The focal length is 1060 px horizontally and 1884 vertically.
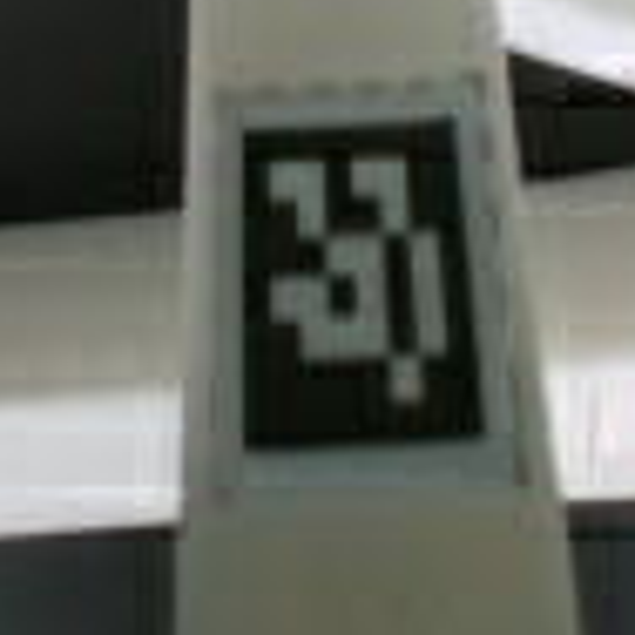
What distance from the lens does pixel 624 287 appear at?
0.641 ft

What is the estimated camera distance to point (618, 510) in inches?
9.91

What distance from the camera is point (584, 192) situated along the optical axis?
21.0 cm

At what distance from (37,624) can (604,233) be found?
0.153 m

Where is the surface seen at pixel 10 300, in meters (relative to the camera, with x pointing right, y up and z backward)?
(-0.061, 0.002, -0.213)

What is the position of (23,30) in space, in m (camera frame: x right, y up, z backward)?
(-0.056, 0.031, -0.203)

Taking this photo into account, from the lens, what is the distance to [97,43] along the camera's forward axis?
0.204m

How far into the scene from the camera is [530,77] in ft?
0.671

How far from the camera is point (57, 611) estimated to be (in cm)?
27.0

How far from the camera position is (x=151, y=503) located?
0.688ft

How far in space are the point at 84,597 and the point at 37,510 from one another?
6.0 cm

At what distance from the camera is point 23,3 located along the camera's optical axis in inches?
7.89

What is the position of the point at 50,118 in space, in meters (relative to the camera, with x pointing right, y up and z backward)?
(-0.053, 0.022, -0.211)

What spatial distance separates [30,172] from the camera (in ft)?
0.709
